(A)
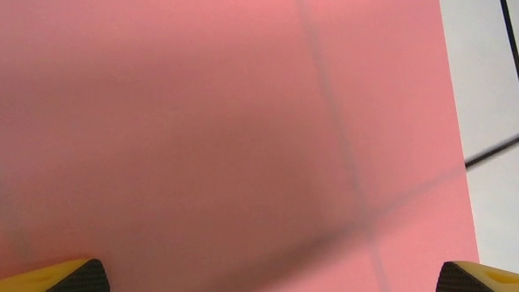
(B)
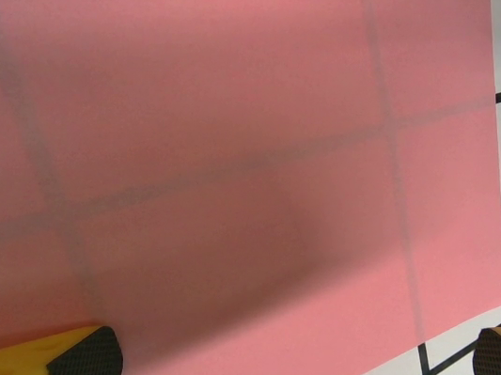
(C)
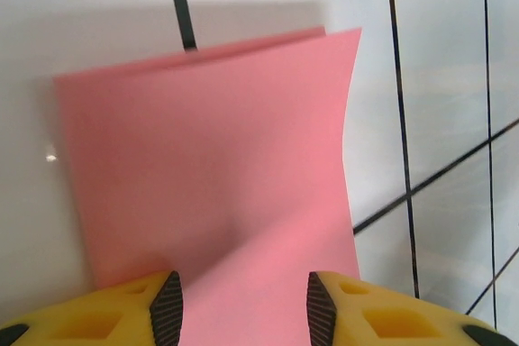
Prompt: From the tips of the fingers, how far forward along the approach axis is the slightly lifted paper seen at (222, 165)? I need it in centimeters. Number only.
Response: 2.2

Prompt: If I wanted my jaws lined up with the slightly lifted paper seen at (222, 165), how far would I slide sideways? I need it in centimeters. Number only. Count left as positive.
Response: 0.6

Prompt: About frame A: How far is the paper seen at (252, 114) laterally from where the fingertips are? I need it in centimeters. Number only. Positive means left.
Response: 0.6

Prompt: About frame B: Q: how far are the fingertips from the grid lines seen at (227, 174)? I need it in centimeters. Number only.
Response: 4.9

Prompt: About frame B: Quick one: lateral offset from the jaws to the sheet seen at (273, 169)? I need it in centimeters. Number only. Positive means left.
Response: 0.6

